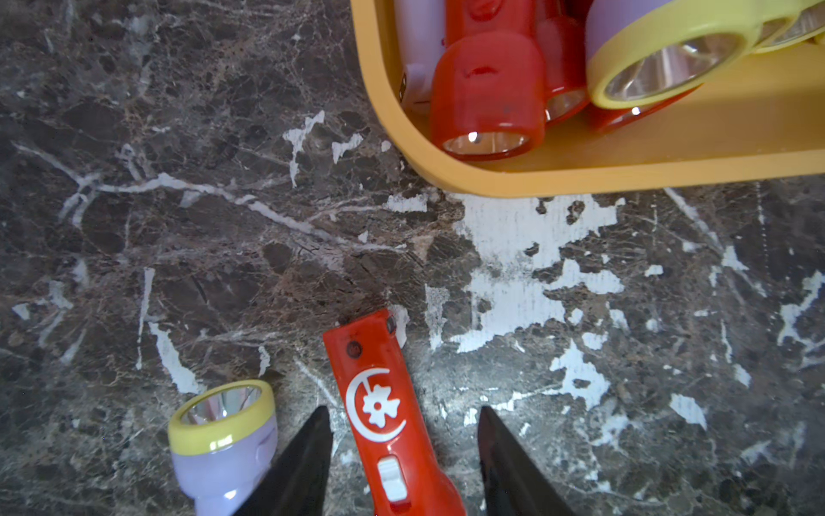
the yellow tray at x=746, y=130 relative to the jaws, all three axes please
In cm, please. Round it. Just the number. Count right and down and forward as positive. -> 20, -7, 12
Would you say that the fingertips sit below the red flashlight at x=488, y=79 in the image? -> yes
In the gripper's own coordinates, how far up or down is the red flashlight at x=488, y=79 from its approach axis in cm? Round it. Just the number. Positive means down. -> -9
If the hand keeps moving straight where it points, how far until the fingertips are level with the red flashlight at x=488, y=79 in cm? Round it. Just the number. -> 5
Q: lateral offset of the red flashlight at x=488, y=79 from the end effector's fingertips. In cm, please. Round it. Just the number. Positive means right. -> 3
